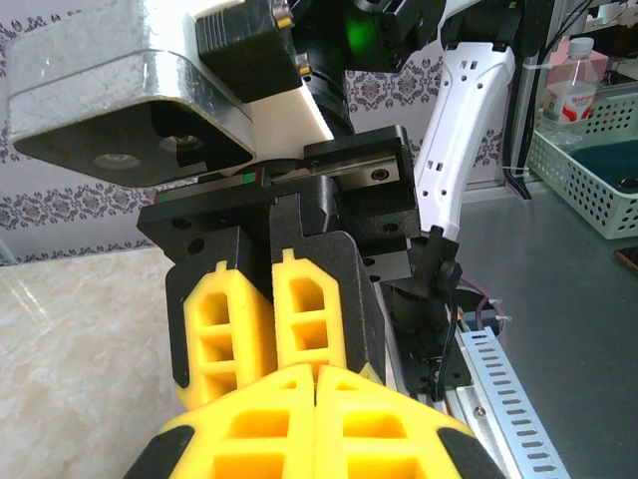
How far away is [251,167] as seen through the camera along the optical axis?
0.138 m

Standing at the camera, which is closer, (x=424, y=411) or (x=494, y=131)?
(x=424, y=411)

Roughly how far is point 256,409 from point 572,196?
2.317 ft

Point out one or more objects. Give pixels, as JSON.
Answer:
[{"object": "white basket", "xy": [588, 166]}]

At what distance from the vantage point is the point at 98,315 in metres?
0.588

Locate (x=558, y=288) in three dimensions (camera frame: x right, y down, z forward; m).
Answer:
(0.324, 0.060, 0.511)

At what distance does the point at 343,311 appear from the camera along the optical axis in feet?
0.343

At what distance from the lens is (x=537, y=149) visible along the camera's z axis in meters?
0.696

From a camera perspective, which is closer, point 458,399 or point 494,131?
point 458,399

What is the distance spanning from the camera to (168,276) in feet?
0.414

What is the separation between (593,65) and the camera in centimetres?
62.8

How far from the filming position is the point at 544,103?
66.3 centimetres

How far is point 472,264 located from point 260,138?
512 millimetres

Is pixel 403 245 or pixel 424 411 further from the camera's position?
pixel 403 245

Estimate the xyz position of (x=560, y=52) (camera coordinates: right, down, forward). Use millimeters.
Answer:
(397, -304, 620)

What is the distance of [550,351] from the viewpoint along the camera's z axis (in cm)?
44.0

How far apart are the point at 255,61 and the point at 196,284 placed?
0.227 feet

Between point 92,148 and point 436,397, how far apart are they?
0.416 meters
